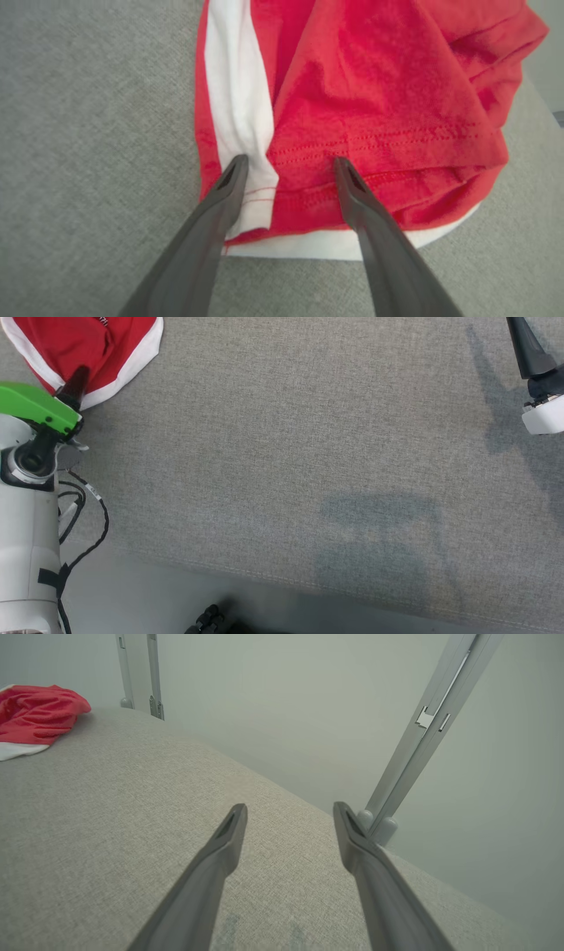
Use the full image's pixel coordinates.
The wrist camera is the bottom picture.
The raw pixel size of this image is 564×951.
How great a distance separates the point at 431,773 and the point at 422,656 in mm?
224

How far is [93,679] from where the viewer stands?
72.5 centimetres

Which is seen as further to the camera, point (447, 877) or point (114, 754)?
point (447, 877)

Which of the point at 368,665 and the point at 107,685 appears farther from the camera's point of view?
the point at 107,685

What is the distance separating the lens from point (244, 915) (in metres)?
0.155

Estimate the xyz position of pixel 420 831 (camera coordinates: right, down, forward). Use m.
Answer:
(0.320, 0.092, 0.500)

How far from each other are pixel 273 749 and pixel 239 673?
0.237 m

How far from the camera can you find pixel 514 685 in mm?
332

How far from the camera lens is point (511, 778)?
1.218 feet

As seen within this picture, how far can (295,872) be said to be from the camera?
195mm

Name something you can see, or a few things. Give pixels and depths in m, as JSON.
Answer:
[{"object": "upright rail", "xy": [423, 735], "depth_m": 0.426}]

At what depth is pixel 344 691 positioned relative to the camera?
47.8 cm

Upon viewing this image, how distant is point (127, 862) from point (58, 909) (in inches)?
1.88

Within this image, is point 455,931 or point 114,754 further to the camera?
point 114,754

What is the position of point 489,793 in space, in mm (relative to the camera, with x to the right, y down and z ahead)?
(392, 4, 399)

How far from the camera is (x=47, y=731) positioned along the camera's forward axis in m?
0.275

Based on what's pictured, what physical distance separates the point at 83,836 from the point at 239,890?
5.70 inches

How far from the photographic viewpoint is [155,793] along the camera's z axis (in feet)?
0.809
